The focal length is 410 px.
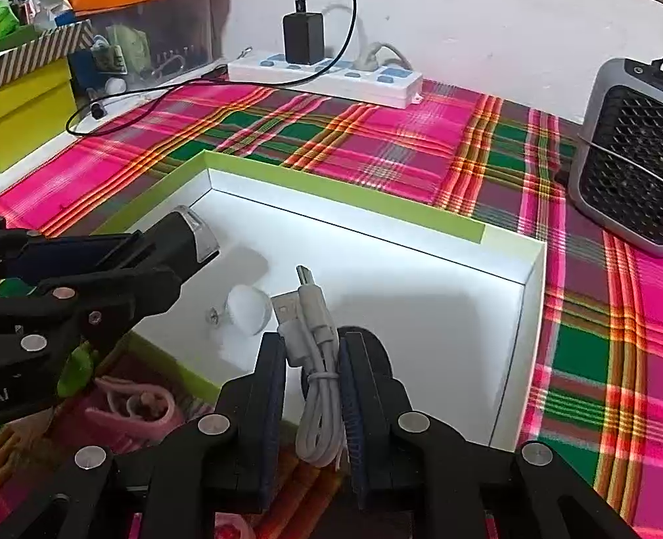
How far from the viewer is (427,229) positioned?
23.7cm

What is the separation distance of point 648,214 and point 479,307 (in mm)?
165

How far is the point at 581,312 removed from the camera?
0.216 metres

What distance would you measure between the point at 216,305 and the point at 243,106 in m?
0.305

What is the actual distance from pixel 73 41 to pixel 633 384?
637 mm

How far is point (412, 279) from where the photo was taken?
235 mm

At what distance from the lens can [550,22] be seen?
1.227 feet

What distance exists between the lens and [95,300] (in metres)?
0.113

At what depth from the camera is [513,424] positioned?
141 millimetres

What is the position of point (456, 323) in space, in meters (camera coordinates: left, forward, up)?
(-0.068, 0.212, -0.030)

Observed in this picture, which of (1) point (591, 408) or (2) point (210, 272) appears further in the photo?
(2) point (210, 272)

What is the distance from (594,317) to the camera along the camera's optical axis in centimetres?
21.4

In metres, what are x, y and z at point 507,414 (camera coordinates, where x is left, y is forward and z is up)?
(-0.077, 0.156, -0.064)

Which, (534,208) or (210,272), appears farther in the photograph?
(534,208)

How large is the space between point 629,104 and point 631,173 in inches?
2.03

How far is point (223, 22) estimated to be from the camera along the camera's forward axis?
1.902ft

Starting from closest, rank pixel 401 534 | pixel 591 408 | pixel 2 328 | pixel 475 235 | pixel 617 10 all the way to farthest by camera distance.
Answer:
pixel 2 328, pixel 401 534, pixel 591 408, pixel 475 235, pixel 617 10
